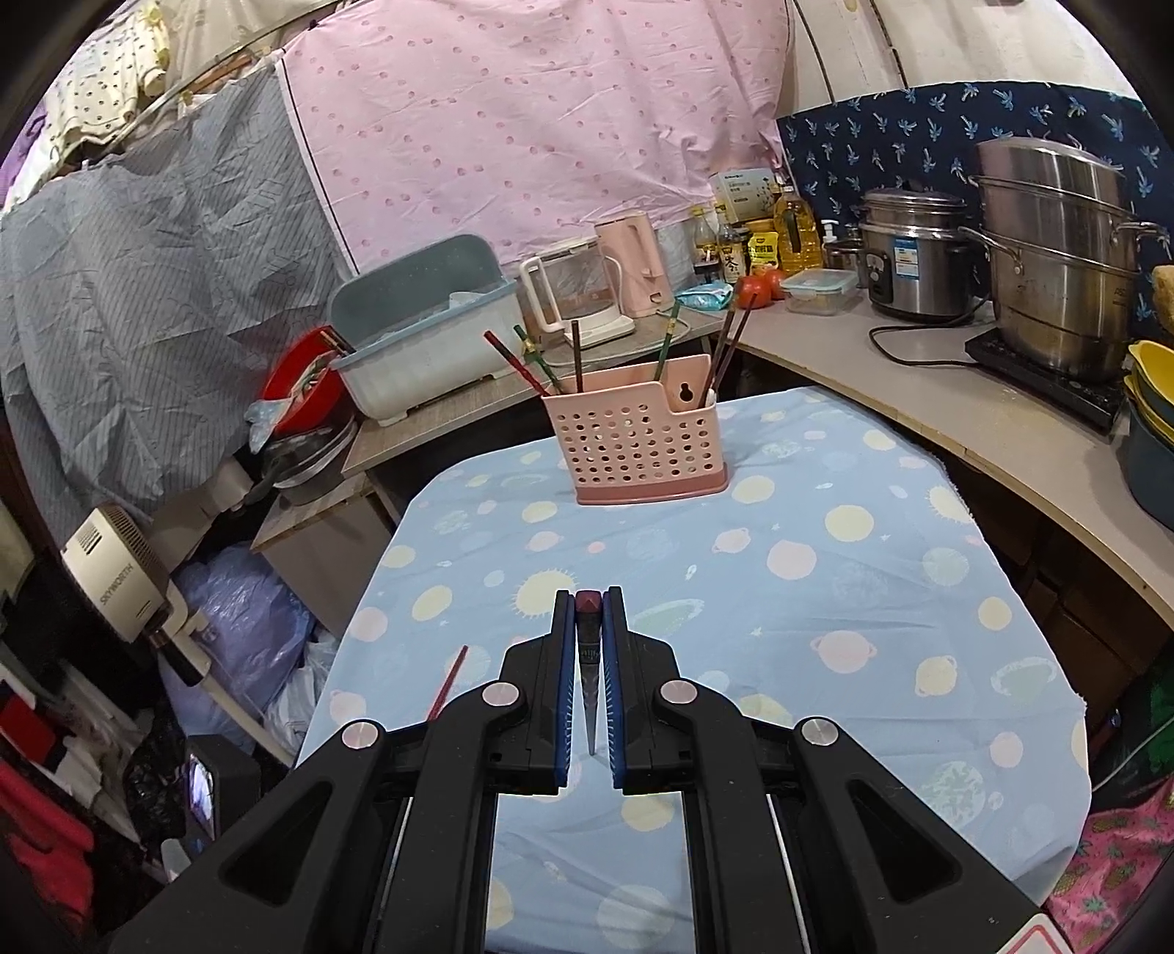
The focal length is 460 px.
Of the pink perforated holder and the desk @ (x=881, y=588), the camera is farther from the pink perforated holder.
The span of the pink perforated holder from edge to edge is 18 cm.
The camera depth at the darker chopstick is 12 cm.
